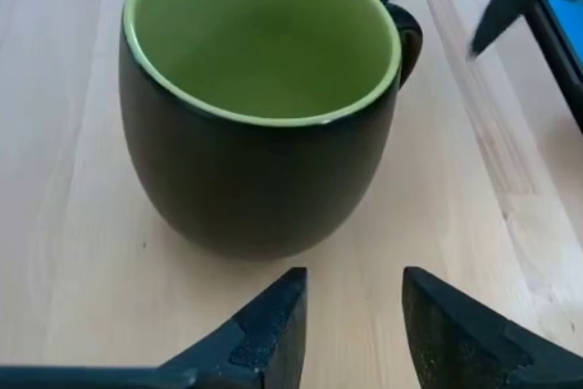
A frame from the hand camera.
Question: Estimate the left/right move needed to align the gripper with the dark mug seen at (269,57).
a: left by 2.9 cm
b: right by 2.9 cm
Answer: a

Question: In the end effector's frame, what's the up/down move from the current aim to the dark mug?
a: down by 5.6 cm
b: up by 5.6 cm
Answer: b

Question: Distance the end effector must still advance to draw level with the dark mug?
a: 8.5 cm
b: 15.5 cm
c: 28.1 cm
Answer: a

